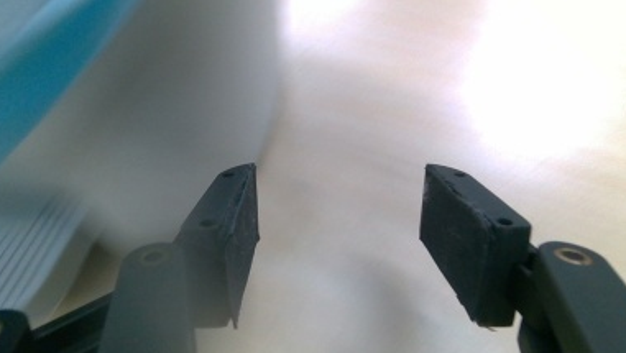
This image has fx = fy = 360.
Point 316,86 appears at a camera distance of 19.4 cm.
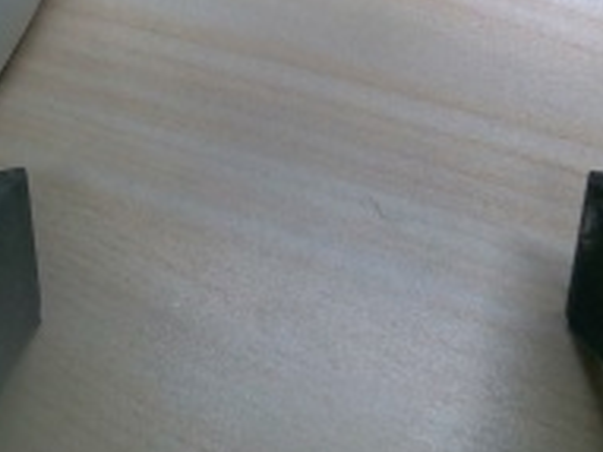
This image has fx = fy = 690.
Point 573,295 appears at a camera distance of 10.6 cm.
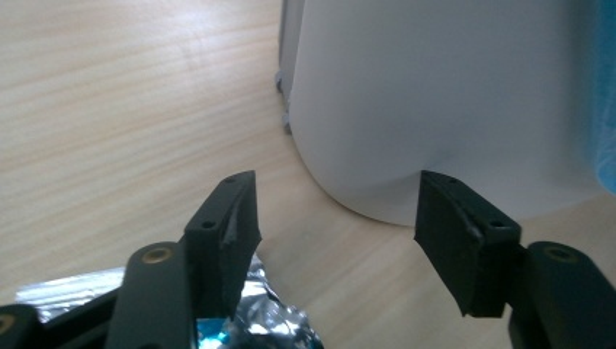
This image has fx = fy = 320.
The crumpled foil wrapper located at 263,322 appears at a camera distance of 11.1 cm.
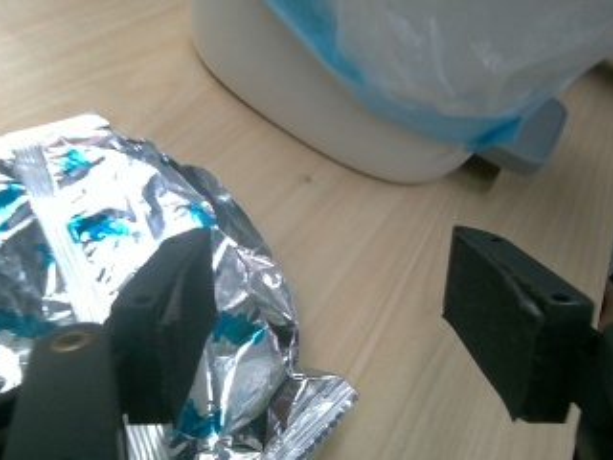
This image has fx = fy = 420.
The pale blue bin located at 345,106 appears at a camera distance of 18.7 cm.
